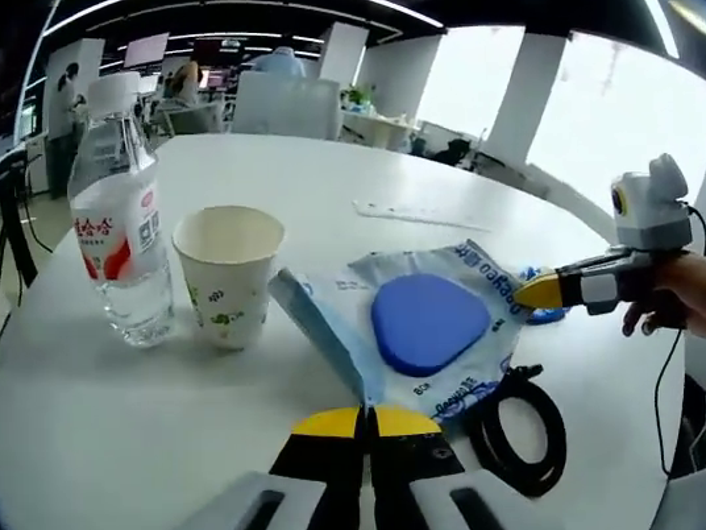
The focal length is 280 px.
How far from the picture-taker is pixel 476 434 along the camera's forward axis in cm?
15.2

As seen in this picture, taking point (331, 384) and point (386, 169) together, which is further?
point (386, 169)

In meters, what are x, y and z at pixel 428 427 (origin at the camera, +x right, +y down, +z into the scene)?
(0.026, 0.056, 0.082)

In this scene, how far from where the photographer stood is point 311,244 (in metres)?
0.32

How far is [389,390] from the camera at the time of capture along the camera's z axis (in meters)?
0.13

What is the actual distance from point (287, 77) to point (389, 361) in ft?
3.90

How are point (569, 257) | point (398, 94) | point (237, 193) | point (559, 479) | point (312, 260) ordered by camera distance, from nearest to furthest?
point (559, 479) < point (312, 260) < point (237, 193) < point (569, 257) < point (398, 94)

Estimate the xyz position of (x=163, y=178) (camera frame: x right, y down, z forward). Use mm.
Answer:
(-341, -164, 404)

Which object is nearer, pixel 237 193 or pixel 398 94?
pixel 237 193

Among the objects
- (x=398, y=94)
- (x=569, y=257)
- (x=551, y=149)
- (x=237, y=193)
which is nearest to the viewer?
(x=237, y=193)

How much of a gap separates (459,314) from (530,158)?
9.713ft

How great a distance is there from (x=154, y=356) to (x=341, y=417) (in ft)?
0.49

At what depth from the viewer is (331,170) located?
1.905ft

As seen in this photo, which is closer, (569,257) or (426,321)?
(426,321)

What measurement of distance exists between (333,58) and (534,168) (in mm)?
4311

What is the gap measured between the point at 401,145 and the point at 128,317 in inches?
107.30

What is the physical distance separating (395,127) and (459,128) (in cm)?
86.2

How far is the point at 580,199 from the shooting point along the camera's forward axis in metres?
1.81

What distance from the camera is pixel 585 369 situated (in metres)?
0.24

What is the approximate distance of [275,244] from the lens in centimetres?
16.8

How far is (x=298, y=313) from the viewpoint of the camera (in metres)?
0.15

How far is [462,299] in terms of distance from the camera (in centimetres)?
20.6

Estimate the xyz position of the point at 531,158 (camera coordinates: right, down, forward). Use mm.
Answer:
(1814, -1133, 2290)
